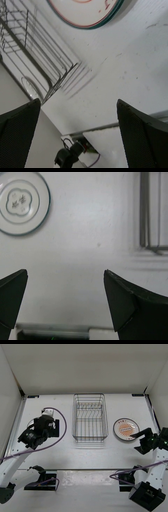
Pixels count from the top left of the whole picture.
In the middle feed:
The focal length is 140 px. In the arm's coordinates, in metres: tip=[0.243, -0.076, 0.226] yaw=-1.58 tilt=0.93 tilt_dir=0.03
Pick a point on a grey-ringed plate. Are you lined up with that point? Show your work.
Grey-ringed plate: pixel (18, 203)
Spot straight below the gripper: (72, 267)
Offset right in the picture ~ -0.151 m
Offset up in the picture ~ 0.176 m
Picture right, in the arm's axes = (cos(yaw), sin(yaw)) = (cos(-1.58), sin(-1.58)) = (-0.009, -1.000)
Picture up, in the arm's axes = (-sin(yaw), cos(yaw)) = (1.000, -0.009)
Move = offset right * picture right + offset up * picture up = -0.151 * (-0.009, -1.000) + 0.176 * (1.000, -0.009) = (0.177, 0.149) m
Target = tip + move = (0.243, -0.076) + (0.177, 0.149) = (0.420, 0.073) m
Length of the move = sqrt(0.177**2 + 0.149**2) = 0.231 m
Lined up (within 0.02 m)? 0.231 >= 0.02, so no
